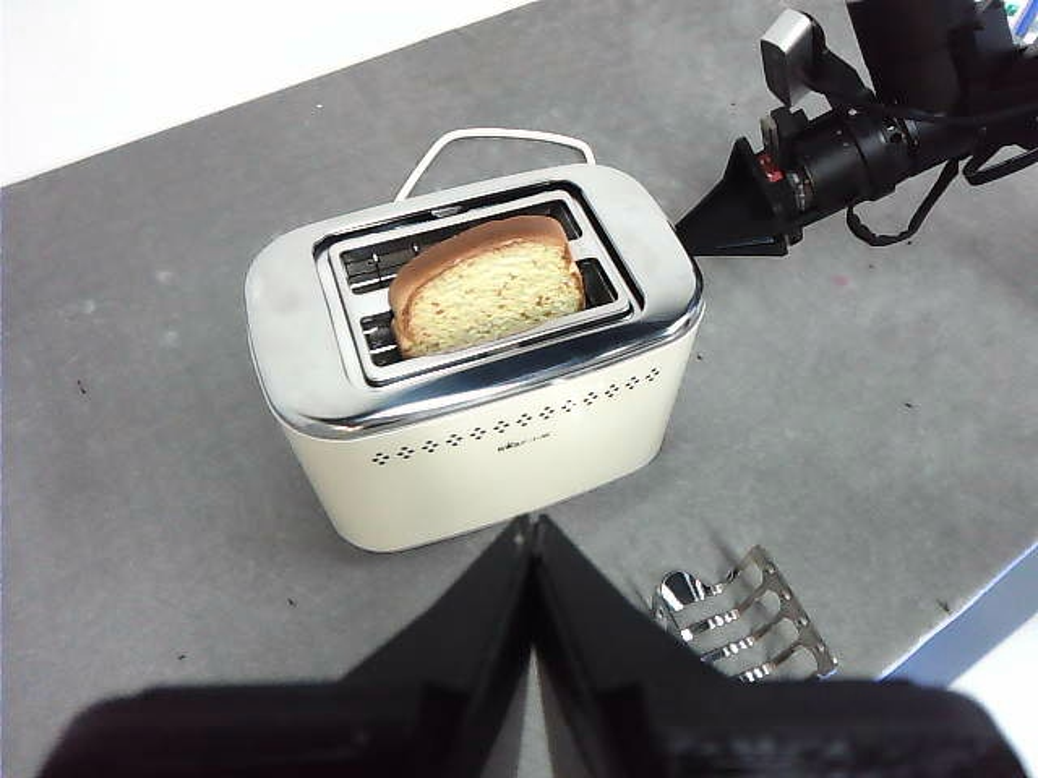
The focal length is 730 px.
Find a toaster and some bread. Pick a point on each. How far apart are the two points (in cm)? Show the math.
Toaster: at (419, 449), depth ≈ 38.8 cm
Bread: at (503, 276), depth ≈ 37.9 cm
Gap across the image ≈ 10.1 cm
Depth gap = 38.8 − 37.9 = 0.9 cm
Straight-line distance = √(gap across the image² + depth gap²) = √(10.1² + 0.9²) = 10.1 cm
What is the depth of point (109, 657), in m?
0.472
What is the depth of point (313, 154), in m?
0.733
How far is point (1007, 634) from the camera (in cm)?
48.8
